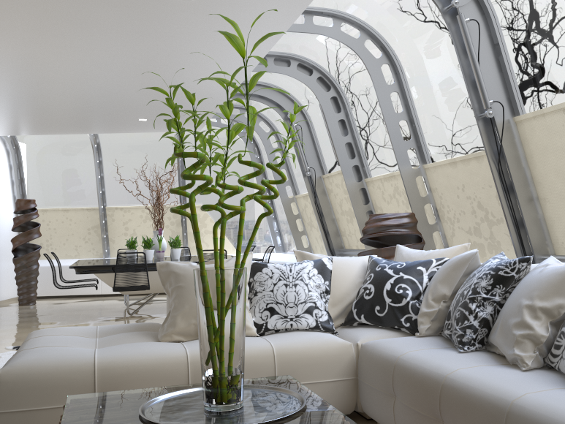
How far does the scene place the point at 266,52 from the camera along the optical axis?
6503 millimetres

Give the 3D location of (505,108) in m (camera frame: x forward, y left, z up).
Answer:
(5.00, -1.73, 0.80)

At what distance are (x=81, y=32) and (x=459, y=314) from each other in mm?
4259

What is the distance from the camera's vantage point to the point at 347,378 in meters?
3.54

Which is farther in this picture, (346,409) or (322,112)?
(322,112)

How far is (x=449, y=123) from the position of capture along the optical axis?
19.6ft

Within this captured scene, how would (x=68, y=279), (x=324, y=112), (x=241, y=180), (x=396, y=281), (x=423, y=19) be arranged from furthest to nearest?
(x=68, y=279) → (x=324, y=112) → (x=423, y=19) → (x=396, y=281) → (x=241, y=180)

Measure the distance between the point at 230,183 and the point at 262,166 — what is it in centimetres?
1020

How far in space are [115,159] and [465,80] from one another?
8776mm

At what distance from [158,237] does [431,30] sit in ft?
18.4

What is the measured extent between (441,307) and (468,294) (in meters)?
0.32

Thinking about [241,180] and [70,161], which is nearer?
[241,180]

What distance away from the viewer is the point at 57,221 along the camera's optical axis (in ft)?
41.5

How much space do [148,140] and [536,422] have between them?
432 inches

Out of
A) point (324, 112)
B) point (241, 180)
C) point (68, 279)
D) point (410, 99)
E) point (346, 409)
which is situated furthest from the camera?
point (68, 279)

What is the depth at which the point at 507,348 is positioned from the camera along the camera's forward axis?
108 inches

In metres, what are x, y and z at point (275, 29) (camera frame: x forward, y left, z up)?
(5.80, 0.06, 1.63)

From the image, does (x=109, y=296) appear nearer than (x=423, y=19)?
No

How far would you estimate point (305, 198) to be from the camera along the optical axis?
1047 centimetres

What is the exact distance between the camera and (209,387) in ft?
7.78

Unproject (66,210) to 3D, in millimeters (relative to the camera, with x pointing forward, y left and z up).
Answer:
(12614, 4181, 21)

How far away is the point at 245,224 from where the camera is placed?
1286cm

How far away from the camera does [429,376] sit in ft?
9.17
